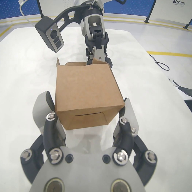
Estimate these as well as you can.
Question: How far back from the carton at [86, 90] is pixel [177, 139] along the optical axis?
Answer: 6 cm

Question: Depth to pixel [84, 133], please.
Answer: 15 cm

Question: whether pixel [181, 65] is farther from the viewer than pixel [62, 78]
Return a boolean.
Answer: True

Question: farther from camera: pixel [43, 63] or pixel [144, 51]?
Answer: Pixel [144, 51]

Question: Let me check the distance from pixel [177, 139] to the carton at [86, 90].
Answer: 20 cm

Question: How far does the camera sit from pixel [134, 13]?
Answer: 243 cm

